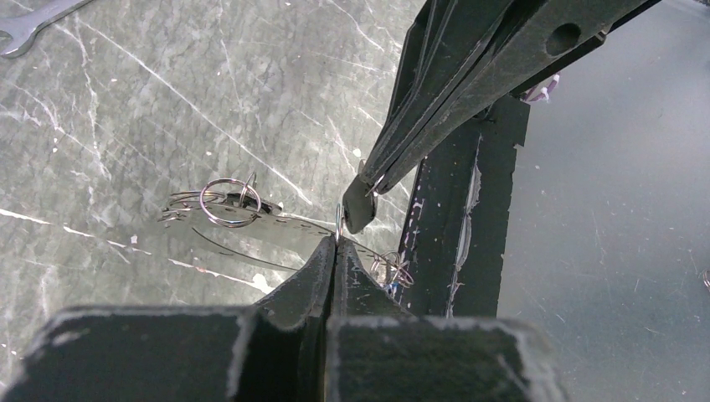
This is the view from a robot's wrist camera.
What's the z-distance of the spot at pixel (636, 62) from the camera?
=> Approx. 0.55 m.
What distance is the spot at pixel (593, 196) from the camera at?
=> Approx. 0.46 m.
depth from camera for the spot at pixel (565, 284)
=> Approx. 0.41 m.
Can you tell me whether the spot at pixel (106, 189) or the dark key at (358, 210) is closer to the camera?
=> The dark key at (358, 210).
please estimate depth for the spot at pixel (452, 60)
=> Approx. 0.12 m.
